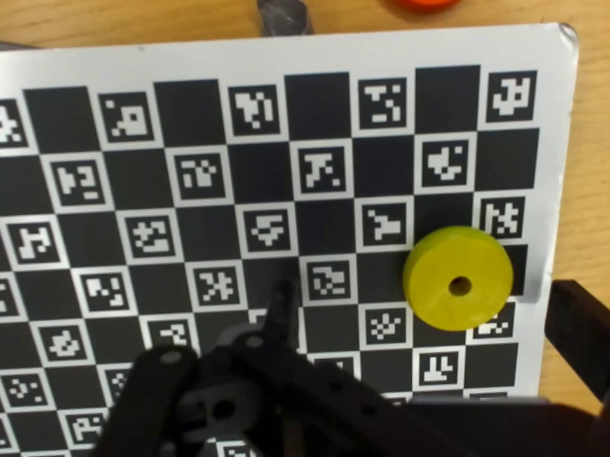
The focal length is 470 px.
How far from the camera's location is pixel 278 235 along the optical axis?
0.527 ft

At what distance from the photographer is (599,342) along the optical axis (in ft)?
0.403

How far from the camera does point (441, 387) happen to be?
0.179 metres

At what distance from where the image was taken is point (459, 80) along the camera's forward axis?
0.461 feet

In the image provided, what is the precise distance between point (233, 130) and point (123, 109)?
0.034 meters

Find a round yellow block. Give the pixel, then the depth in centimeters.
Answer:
[446, 257], 15.0 centimeters

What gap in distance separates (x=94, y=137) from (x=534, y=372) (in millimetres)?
178

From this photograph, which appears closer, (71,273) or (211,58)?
(211,58)

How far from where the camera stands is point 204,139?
0.151m

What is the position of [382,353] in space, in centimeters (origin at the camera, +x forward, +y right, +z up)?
(17.5, 2.9, -4.8)

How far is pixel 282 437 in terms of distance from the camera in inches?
3.92

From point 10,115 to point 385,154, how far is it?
0.386 ft

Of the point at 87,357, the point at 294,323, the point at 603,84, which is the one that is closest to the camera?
the point at 294,323

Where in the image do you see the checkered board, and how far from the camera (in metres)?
[119, 60], 0.144 metres

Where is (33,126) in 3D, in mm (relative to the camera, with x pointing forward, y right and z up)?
(152, -85, 32)

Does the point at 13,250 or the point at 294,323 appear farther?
the point at 13,250

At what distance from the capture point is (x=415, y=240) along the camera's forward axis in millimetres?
159

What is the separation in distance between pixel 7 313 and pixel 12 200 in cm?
4.4

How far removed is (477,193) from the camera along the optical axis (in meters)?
0.152
